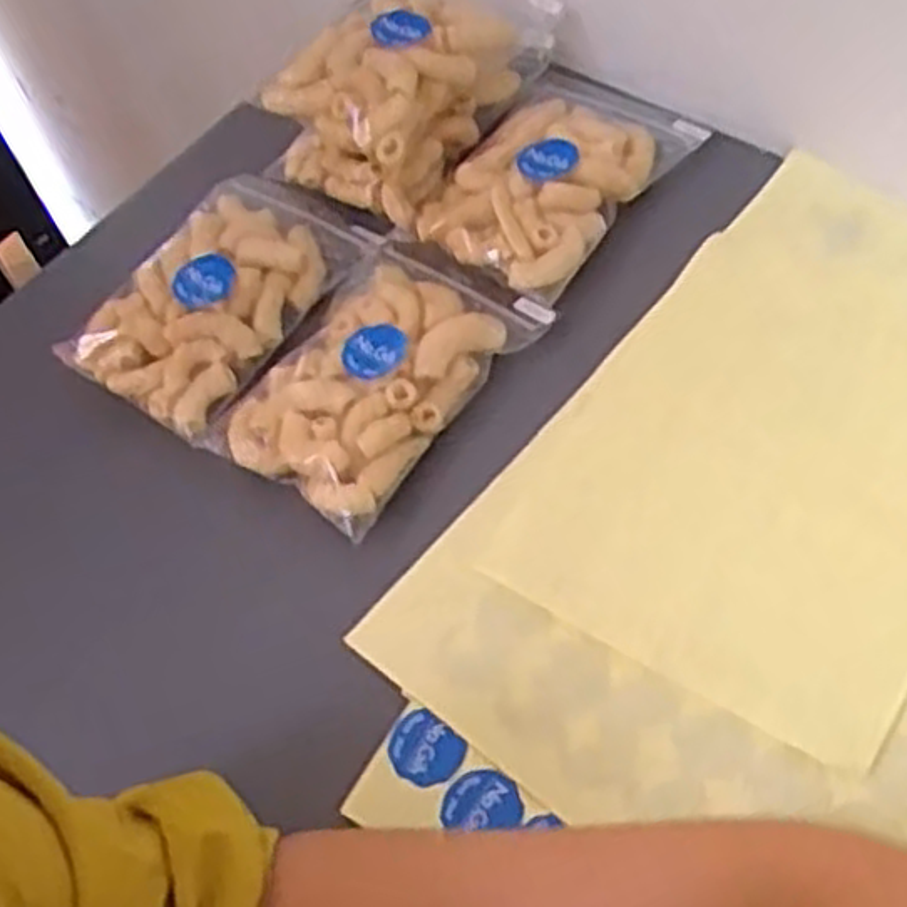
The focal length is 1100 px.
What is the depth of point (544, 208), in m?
0.518
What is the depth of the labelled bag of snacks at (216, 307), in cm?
51.6
